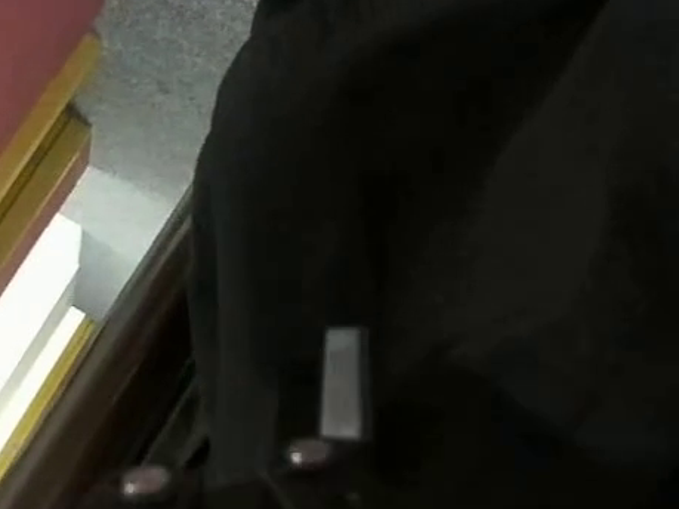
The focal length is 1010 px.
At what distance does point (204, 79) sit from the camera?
355.9 cm

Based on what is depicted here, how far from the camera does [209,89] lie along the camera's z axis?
142.63 inches

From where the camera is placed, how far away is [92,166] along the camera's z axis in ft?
17.101

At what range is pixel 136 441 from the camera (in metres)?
0.358

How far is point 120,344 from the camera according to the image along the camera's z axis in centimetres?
35.8

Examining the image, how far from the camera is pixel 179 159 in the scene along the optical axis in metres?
4.418
